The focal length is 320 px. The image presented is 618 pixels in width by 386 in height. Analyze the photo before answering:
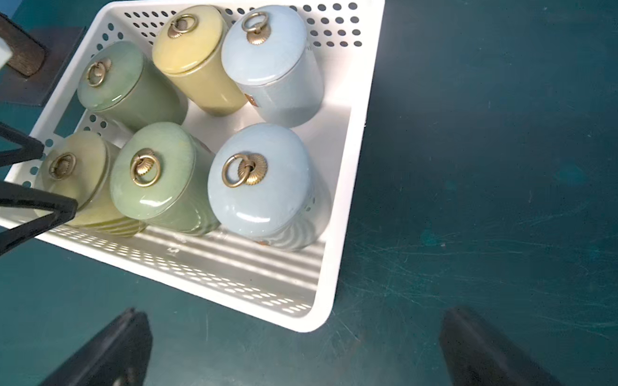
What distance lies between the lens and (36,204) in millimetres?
221

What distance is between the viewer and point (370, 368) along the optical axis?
259 mm

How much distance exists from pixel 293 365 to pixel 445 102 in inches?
10.09

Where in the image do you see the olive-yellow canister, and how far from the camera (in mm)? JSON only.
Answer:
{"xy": [73, 174], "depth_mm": 265}

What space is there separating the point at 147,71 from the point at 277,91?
0.467 ft

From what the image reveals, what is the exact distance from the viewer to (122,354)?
86 mm

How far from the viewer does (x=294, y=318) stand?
20.2cm

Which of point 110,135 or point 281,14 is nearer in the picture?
point 281,14

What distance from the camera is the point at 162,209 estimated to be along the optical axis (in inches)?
9.80

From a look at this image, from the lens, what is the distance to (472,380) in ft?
0.300

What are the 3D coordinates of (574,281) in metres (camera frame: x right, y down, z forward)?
(0.188, 0.057, 0.246)

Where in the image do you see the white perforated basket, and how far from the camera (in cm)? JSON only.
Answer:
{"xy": [355, 160], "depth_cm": 22.8}

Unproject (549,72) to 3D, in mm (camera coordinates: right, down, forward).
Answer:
(215, -103, 289)

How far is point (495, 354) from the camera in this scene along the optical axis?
8.1cm

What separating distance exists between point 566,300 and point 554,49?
0.205 m

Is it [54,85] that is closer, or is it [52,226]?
[52,226]

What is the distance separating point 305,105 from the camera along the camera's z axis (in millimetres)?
308

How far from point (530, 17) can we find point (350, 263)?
0.929 feet

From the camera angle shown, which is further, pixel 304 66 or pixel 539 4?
pixel 539 4
